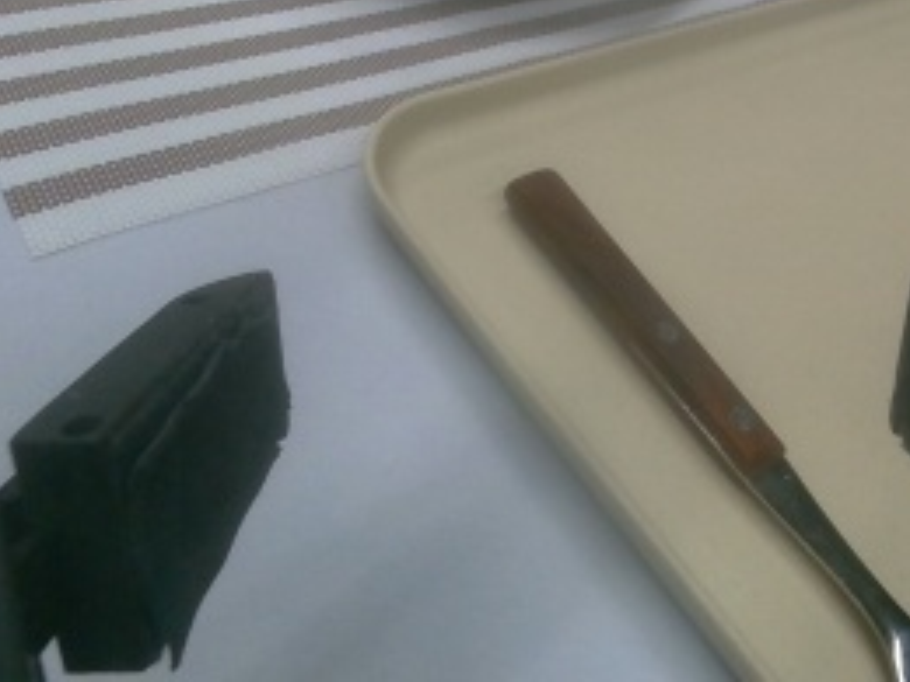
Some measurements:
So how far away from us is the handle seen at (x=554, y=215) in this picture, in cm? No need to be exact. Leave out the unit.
21

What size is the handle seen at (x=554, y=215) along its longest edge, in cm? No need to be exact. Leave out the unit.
10

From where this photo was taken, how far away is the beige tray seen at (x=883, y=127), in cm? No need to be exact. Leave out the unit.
29

